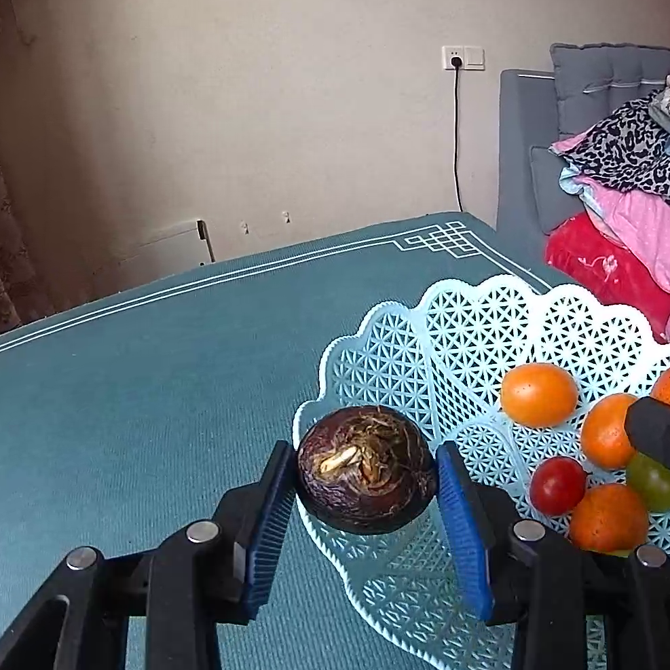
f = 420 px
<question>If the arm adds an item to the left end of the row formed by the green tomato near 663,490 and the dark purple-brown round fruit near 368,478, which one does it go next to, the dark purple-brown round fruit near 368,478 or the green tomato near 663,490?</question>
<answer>the dark purple-brown round fruit</answer>
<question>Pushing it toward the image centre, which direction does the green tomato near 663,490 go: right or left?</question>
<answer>left</answer>
